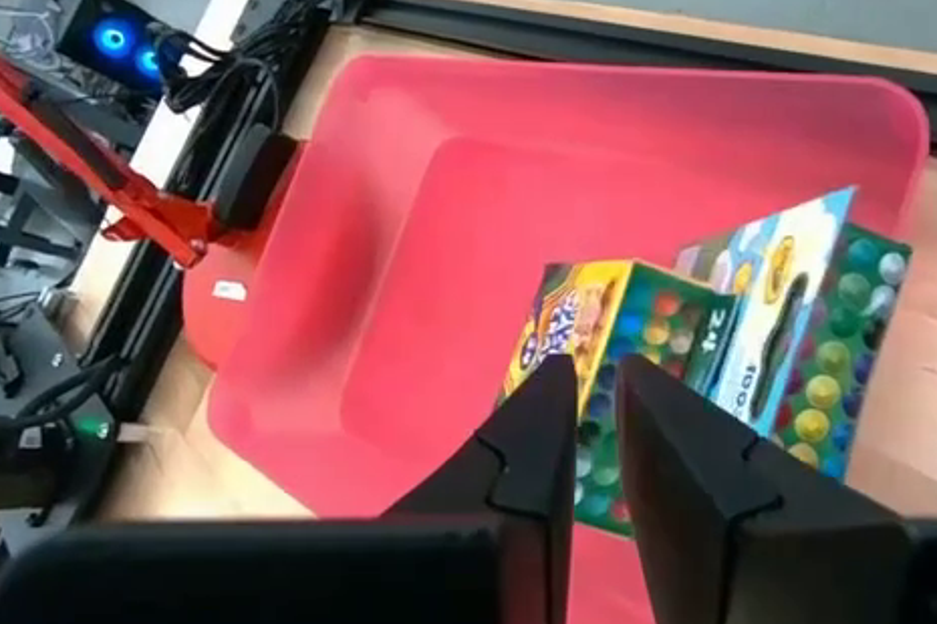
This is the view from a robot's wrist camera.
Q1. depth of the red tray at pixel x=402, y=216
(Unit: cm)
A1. 35.3

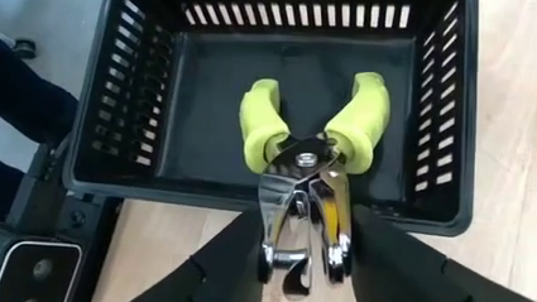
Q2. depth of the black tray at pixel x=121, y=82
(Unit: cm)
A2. 19.1

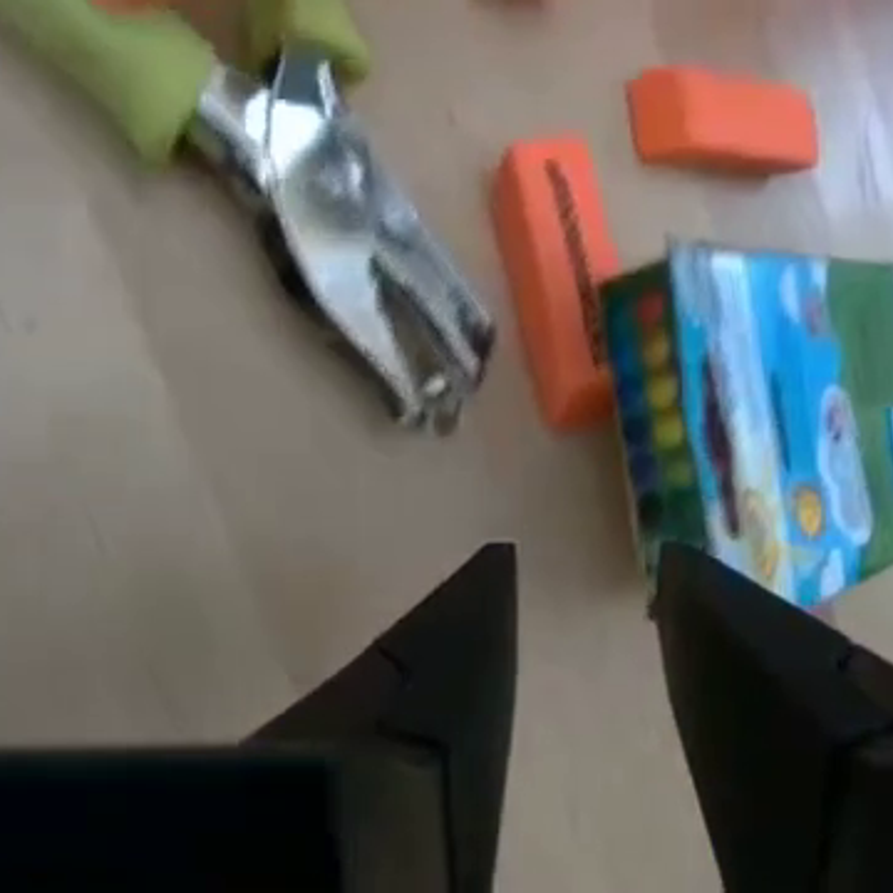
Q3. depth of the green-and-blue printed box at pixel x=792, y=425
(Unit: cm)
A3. 16.1

